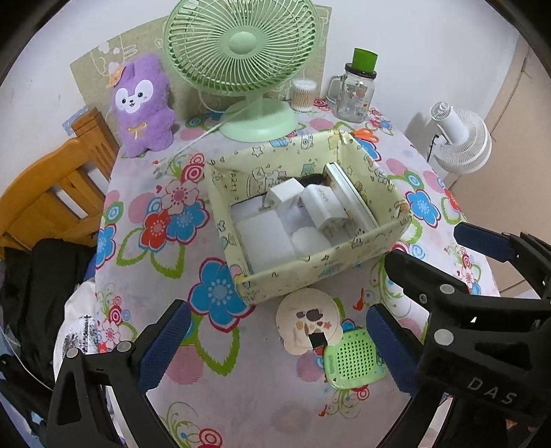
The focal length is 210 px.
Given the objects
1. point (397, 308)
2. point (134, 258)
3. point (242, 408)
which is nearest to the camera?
point (242, 408)

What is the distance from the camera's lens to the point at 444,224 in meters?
0.307

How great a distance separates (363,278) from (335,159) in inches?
6.82

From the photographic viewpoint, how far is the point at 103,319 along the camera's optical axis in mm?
215

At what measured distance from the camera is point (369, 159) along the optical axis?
0.240 meters

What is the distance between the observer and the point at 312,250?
249 mm

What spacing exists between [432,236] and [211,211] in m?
0.366

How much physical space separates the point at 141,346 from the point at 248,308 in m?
0.185

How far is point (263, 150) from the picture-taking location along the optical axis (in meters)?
0.243

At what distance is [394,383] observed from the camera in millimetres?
181

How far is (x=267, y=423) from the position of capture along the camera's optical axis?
0.164 metres

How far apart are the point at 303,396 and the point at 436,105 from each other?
2.872ft

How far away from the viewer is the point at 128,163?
1.251 feet

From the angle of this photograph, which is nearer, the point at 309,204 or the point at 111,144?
the point at 309,204

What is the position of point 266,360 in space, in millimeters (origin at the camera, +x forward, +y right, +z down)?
(207, -10, 155)

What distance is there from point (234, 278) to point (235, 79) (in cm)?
26.8

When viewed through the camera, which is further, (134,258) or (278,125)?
(278,125)

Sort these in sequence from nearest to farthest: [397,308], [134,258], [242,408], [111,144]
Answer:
[242,408], [397,308], [134,258], [111,144]

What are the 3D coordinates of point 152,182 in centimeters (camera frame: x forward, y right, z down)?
(34.7, -23.1, -8.2)

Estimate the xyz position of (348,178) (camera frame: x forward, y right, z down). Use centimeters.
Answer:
(28.5, 10.3, -6.6)

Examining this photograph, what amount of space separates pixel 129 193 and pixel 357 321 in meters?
0.436

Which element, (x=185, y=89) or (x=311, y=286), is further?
(x=185, y=89)

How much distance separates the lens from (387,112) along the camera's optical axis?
24.10 inches
